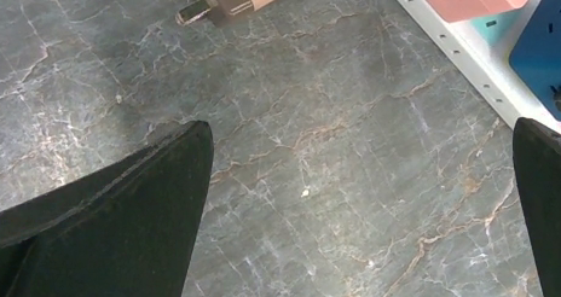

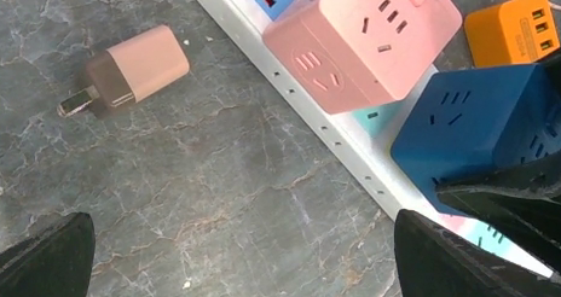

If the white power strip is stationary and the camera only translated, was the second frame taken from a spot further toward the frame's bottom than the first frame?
No
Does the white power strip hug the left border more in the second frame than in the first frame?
Yes
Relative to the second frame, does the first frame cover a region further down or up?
Down
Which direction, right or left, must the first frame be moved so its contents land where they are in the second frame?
Left
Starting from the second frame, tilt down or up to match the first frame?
Down
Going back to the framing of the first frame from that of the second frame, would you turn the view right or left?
Left
